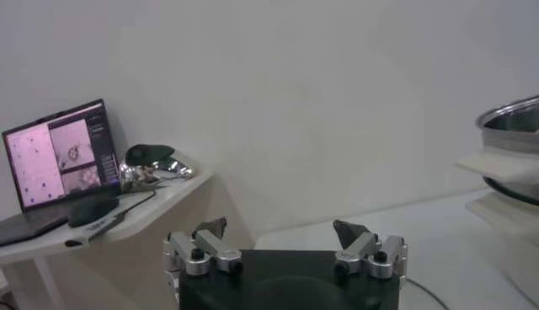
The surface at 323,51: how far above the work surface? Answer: approximately 39.9 cm
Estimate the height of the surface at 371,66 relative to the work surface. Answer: approximately 33.6 cm
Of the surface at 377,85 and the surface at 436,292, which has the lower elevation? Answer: the surface at 436,292
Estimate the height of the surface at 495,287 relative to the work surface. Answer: approximately 0.0 cm
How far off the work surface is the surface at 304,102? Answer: approximately 30.0 cm
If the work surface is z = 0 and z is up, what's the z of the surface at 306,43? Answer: approximately 42.8 cm
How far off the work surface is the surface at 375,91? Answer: approximately 27.8 cm
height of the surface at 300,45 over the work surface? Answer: approximately 42.8 cm
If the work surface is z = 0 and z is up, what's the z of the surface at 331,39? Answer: approximately 42.0 cm
